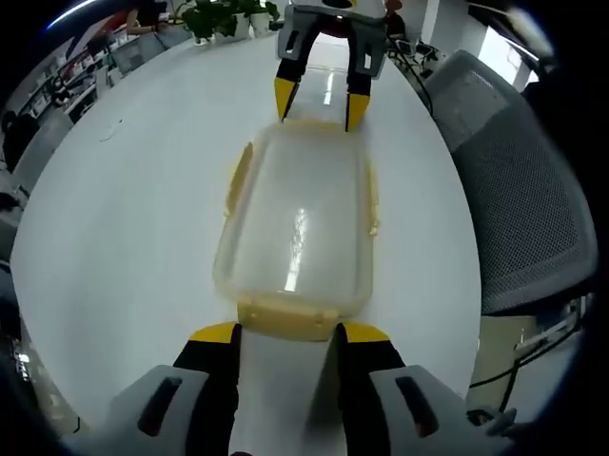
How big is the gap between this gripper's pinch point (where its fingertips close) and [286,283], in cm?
1.8

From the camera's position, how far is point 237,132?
20.0cm

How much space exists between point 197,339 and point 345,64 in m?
0.518

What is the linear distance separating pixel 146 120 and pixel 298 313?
0.377 m

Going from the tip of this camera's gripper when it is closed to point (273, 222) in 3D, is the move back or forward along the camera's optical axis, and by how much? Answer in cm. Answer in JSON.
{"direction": "forward", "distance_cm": 2.9}

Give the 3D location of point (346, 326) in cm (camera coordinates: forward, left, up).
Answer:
(10.2, -2.7, -5.4)

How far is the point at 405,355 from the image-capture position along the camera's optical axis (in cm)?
11.1

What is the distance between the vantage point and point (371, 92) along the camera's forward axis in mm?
261

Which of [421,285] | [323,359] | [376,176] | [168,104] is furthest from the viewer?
[168,104]

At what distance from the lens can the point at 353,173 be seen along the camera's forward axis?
0.578 feet

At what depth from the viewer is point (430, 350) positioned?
111mm

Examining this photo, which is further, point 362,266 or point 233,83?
point 233,83

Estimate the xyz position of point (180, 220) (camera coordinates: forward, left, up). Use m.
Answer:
(0.153, 0.102, 0.008)

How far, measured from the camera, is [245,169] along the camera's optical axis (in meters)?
0.173

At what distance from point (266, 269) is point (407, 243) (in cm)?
11.3

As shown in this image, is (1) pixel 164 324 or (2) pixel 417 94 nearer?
(1) pixel 164 324

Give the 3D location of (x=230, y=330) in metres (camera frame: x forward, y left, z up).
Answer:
(0.098, 0.038, -0.055)

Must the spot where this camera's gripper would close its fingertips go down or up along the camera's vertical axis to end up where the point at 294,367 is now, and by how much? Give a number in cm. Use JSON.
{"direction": "down", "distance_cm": 3.9}

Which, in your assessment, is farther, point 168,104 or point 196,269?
point 168,104

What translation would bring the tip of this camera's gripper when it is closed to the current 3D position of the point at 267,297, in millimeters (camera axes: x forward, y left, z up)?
(4, 18, 6)

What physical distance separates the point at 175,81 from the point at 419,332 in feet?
1.970

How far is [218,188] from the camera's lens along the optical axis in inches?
6.56

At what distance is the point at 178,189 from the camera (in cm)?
16.7

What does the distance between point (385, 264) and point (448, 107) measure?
0.366 meters

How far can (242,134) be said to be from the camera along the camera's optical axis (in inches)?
7.81

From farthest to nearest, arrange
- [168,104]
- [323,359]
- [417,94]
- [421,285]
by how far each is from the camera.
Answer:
[417,94]
[168,104]
[421,285]
[323,359]

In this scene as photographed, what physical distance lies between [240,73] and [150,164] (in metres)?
0.253
